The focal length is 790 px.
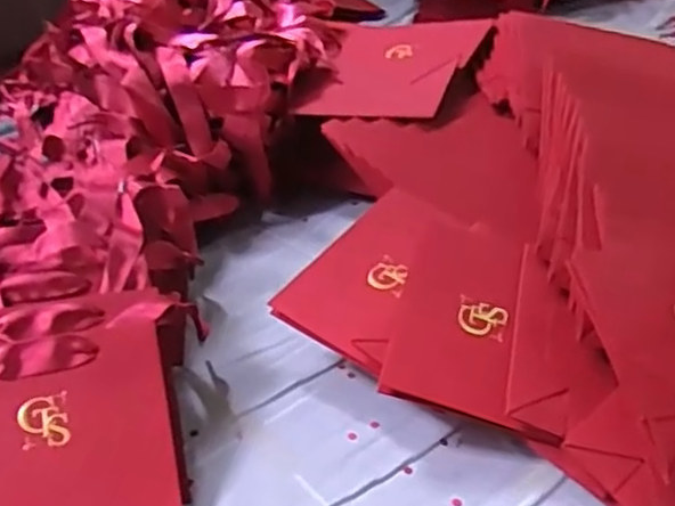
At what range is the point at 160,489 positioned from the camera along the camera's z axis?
41.7cm

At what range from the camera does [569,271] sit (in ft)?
1.672

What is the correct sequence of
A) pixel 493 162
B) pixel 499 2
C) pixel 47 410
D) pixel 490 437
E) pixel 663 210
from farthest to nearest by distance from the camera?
pixel 499 2 > pixel 493 162 > pixel 663 210 > pixel 490 437 > pixel 47 410

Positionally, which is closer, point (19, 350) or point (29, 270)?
point (19, 350)

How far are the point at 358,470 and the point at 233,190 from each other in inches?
12.19

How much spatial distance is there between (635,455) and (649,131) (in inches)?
10.16

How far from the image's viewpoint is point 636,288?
49.5 centimetres

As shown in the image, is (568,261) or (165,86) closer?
(568,261)

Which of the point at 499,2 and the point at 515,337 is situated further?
the point at 499,2

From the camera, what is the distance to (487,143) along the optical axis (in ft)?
2.015

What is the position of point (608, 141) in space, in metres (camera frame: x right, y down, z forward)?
(0.184, -0.075, 0.568)

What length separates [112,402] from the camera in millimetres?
440

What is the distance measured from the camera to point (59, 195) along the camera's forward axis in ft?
1.858

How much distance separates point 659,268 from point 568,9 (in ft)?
2.649

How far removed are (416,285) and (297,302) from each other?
7.9cm

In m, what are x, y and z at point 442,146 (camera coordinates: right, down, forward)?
(0.079, -0.080, 0.619)

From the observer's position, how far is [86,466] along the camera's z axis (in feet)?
1.380

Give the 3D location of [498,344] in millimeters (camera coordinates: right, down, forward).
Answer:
(97, 56, 483)

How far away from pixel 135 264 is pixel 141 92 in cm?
19.7

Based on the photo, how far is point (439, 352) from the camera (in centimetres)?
47.3

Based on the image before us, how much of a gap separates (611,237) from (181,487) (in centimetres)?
30.7

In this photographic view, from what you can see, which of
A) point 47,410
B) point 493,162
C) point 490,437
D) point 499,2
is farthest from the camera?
point 499,2

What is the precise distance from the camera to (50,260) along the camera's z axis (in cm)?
50.7
